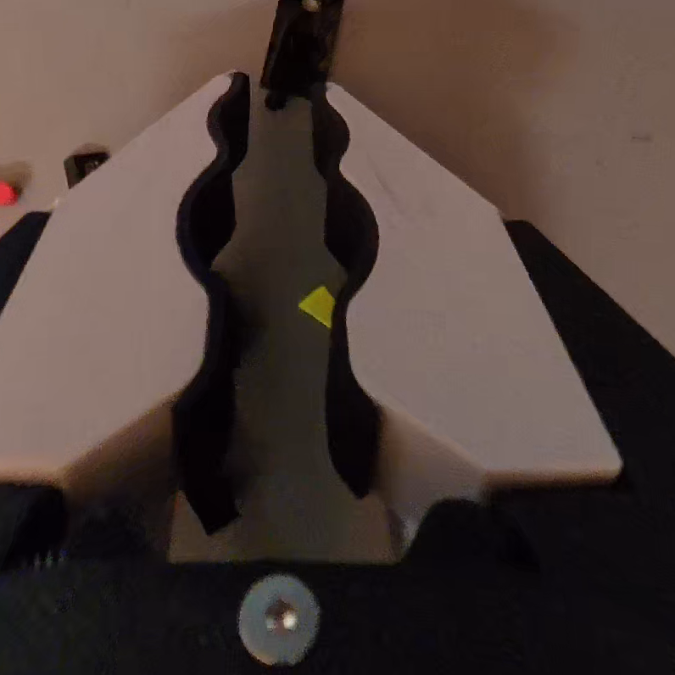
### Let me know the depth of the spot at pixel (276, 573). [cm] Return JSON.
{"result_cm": 6.0}

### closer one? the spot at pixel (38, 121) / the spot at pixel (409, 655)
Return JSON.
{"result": "spot at pixel (409, 655)"}

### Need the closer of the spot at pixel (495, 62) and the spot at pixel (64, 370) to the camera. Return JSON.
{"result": "spot at pixel (64, 370)"}

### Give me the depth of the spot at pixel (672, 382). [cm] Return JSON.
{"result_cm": 7.9}

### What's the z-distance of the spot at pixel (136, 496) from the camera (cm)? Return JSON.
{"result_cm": 7.3}

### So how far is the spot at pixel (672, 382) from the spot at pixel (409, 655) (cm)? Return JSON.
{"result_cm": 4.2}

